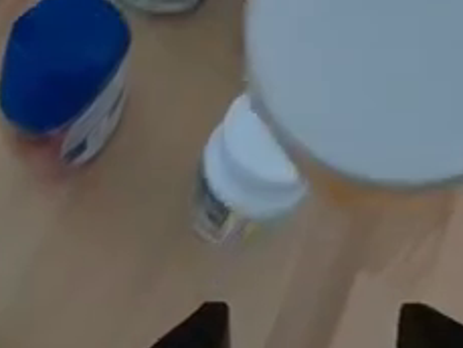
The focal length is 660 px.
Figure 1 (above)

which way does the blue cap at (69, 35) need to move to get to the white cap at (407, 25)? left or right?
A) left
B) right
B) right
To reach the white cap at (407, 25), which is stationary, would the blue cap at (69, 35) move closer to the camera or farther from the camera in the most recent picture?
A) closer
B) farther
A) closer
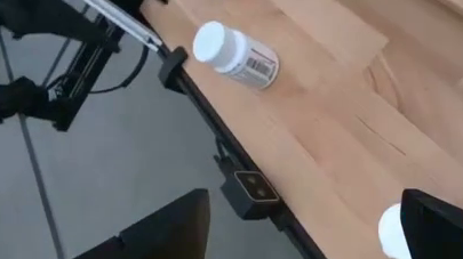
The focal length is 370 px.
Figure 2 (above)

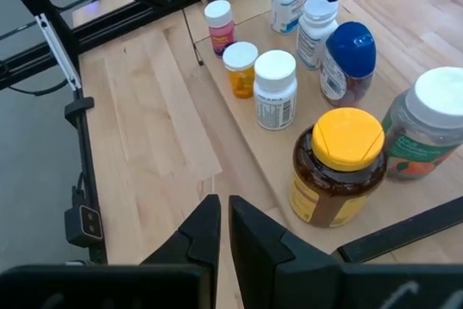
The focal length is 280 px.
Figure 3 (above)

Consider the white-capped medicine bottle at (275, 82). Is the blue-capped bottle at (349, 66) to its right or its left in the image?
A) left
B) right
B) right
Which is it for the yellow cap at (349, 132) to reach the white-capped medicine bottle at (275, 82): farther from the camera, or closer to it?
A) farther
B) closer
A) farther
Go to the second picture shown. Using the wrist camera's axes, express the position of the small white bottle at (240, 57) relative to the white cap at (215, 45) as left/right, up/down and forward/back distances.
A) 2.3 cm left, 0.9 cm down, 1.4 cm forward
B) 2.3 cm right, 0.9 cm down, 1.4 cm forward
B) 2.3 cm right, 0.9 cm down, 1.4 cm forward
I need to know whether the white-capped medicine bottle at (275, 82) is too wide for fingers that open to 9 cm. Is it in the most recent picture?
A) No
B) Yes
A) No
